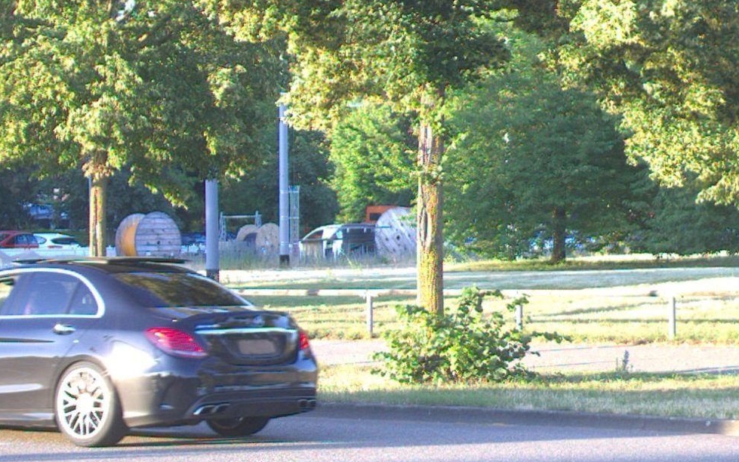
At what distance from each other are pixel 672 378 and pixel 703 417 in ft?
14.7

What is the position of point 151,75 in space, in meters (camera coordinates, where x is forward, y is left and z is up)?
(37.13, 3.11, 2.21)

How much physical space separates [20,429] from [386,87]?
8.29 meters

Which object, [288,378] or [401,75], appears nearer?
[288,378]

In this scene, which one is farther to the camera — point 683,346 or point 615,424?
point 683,346

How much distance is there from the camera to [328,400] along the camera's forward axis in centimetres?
1919

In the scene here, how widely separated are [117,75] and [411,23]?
12.1 metres

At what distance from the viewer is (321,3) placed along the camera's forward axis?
26818 mm

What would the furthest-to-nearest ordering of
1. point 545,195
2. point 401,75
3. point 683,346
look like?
point 545,195 → point 683,346 → point 401,75

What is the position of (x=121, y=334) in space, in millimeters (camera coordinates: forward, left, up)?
(19334, 1839, -760)

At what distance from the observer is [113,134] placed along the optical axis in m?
37.1

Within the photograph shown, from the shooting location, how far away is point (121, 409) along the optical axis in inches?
774

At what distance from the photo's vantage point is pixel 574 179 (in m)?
70.2

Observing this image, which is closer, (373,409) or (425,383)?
(373,409)

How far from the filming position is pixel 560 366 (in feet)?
85.9

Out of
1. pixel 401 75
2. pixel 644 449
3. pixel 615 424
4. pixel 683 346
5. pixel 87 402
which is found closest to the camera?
pixel 644 449

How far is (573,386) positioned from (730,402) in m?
3.00

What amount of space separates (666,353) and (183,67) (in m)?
11.6

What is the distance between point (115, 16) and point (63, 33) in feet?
2.94

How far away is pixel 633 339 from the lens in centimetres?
3162

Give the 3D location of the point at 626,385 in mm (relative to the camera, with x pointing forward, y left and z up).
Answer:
(25007, -2491, -1487)

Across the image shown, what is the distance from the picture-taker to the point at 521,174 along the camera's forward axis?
2811 inches

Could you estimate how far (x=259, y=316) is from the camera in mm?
19091
